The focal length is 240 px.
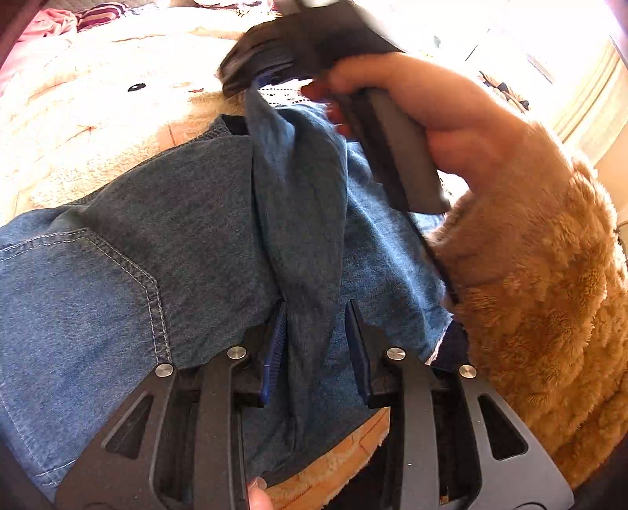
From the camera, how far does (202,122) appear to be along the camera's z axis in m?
0.176

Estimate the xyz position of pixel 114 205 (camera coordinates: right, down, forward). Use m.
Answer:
(-0.092, -0.021, 0.082)

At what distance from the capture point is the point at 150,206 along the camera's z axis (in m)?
0.091

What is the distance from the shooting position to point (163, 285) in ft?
0.293

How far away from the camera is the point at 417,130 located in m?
0.096

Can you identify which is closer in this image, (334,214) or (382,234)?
(334,214)

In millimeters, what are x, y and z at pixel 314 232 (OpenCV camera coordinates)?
(1, -10, 128)

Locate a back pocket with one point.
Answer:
(79, 283)

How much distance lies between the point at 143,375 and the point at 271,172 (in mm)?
119

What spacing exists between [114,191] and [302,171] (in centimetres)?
10.8

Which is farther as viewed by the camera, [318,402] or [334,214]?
[334,214]

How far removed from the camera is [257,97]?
147 mm

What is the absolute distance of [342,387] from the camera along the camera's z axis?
0.114 meters

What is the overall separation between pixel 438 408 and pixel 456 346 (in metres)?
0.191

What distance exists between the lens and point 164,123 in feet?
0.524

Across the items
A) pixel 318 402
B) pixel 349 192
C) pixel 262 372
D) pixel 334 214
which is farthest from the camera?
pixel 349 192

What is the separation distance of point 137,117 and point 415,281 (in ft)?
0.907

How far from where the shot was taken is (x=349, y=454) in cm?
10.6
